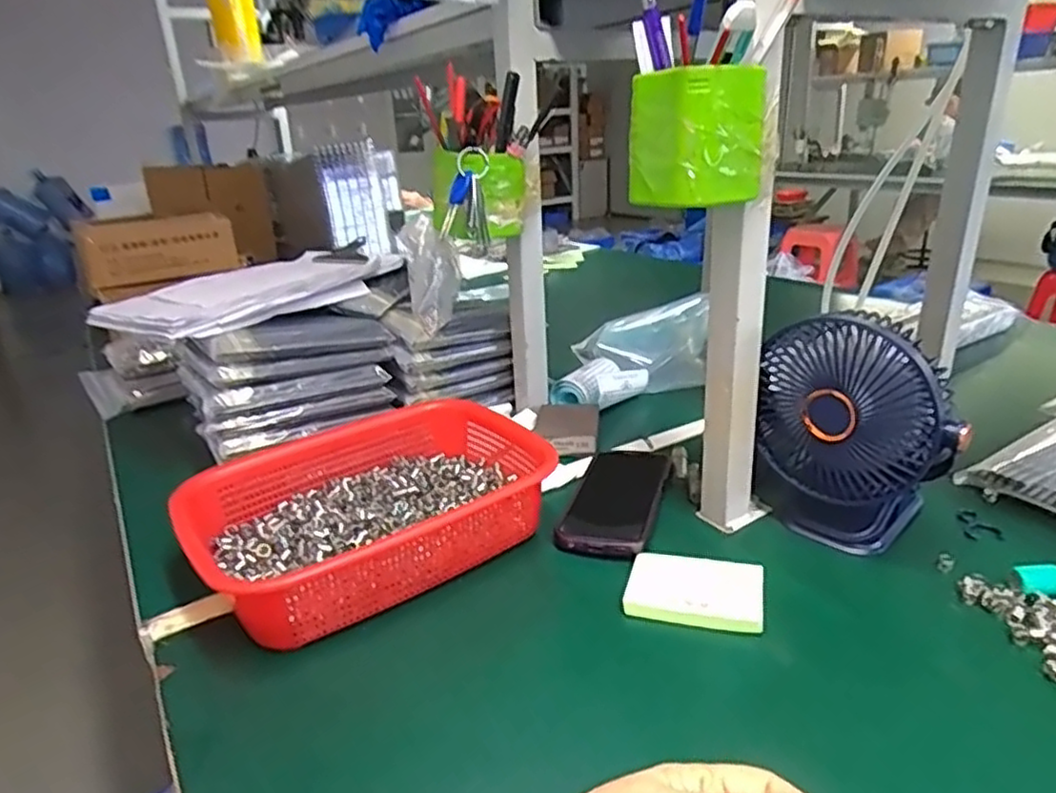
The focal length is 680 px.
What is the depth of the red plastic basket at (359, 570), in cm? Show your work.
Opposite edges: (202, 581), (538, 436)
True span parallel to the image plane ≈ 31.0 cm
Span in pixels = √((538 − 202)² + (581 − 436)²) = 366 px
Distance from the camera = focal length × true span ÷ span in pixels = 680 × 31.0 ÷ 366 = 57.6 cm
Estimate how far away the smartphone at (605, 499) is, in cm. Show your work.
Opposite edges: (626, 451), (595, 556)
True span parallel to the image plane ≈ 9.9 cm
Span in pixels = √((626 − 595)² + (556 − 451)²) = 109 px
Distance from the camera = focal length × true span ÷ span in pixels = 680 × 9.9 ÷ 109 = 61.8 cm
